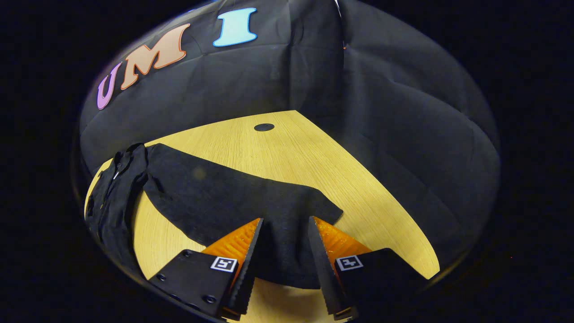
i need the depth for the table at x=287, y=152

Approx. 26.3 cm.

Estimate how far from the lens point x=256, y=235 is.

Approx. 10.6 cm.

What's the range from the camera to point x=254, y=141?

Approx. 30.3 cm.

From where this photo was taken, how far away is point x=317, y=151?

Approx. 26.4 cm.

